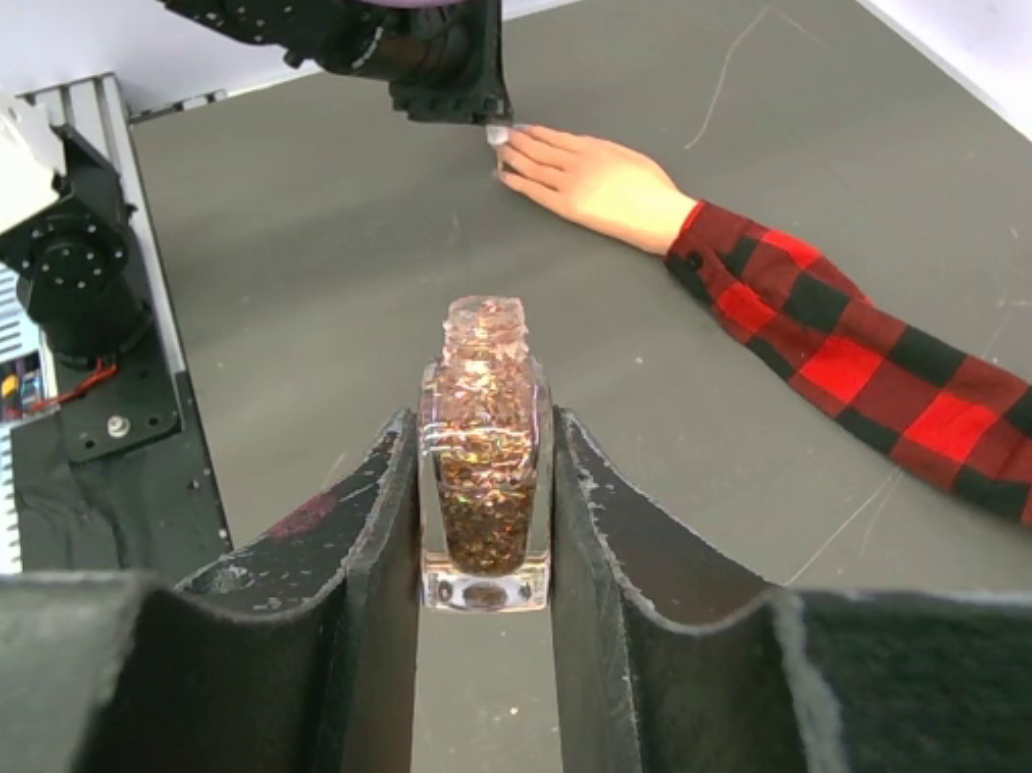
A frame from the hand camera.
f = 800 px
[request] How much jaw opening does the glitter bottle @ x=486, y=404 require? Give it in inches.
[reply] 0.8
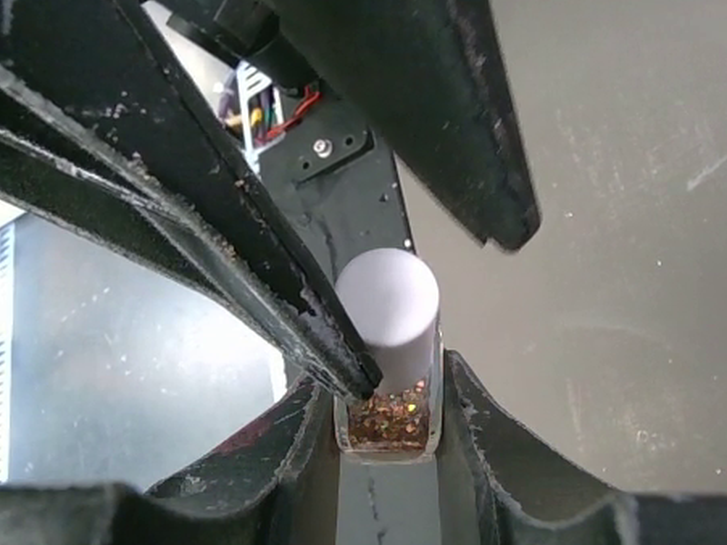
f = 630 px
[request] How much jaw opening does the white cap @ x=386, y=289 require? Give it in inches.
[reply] 0.5
